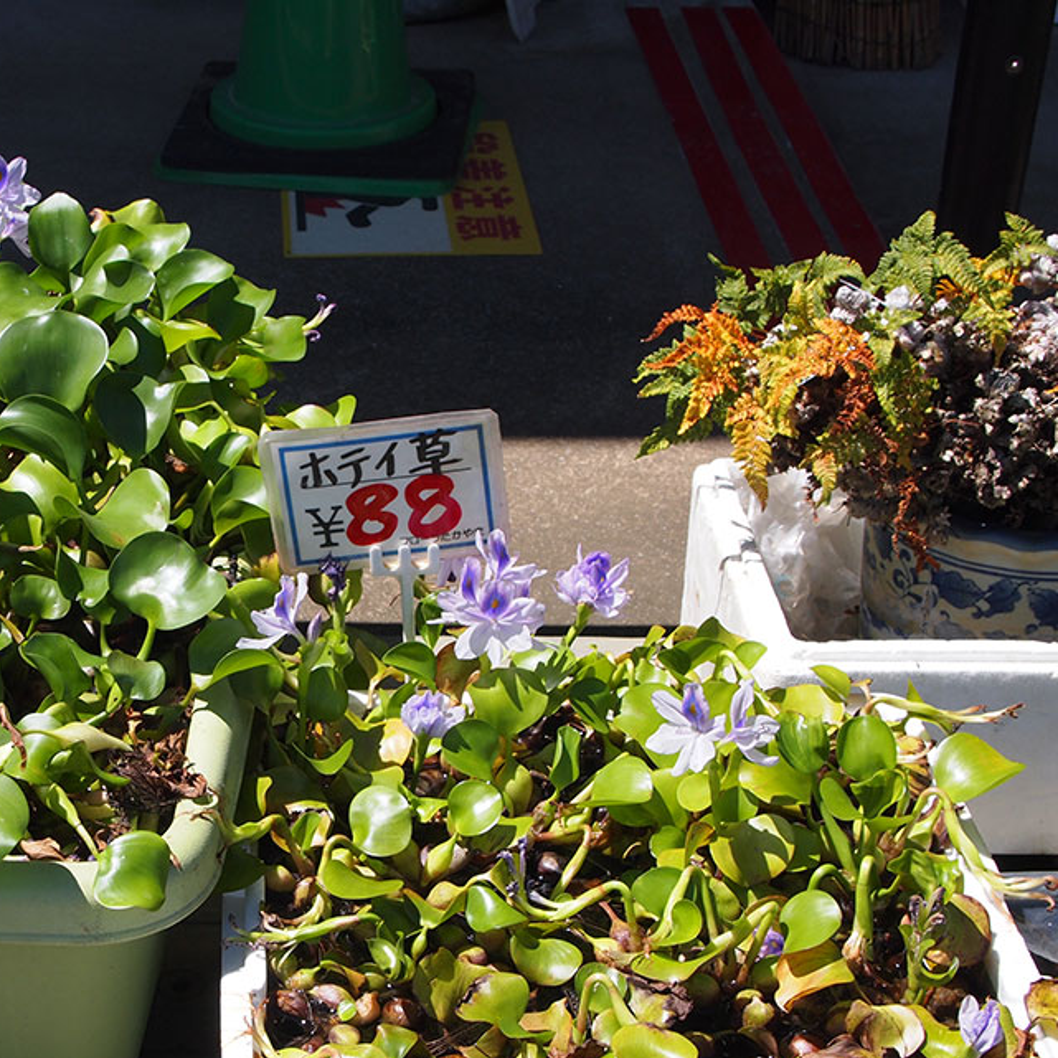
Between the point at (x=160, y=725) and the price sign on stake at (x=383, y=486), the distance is 0.6 feet.
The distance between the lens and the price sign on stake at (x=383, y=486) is 4.8 feet.
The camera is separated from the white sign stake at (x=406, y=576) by 4.8 feet.
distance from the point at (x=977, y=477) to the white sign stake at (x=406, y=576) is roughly 1.2 feet
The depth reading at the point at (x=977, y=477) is 5.2 feet.
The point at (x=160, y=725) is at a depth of 4.6 feet.
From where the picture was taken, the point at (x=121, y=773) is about 4.4 feet away.
